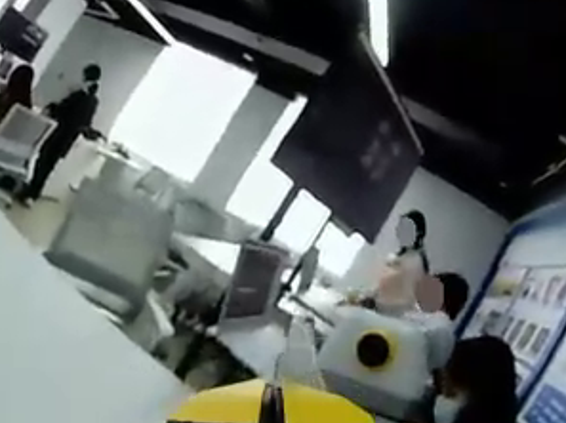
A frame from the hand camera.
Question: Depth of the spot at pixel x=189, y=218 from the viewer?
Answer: about 395.1 cm

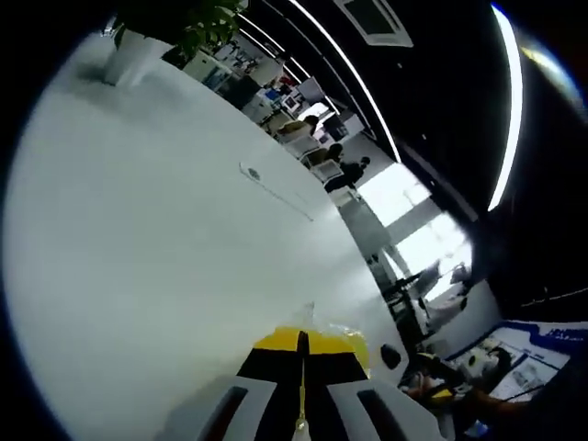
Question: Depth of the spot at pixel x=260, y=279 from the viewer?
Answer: about 26.6 cm

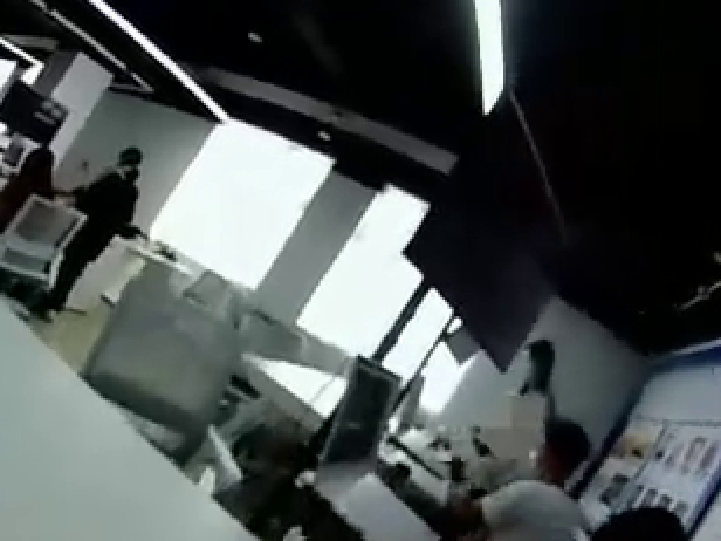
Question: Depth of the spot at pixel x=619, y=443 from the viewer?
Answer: about 346.1 cm

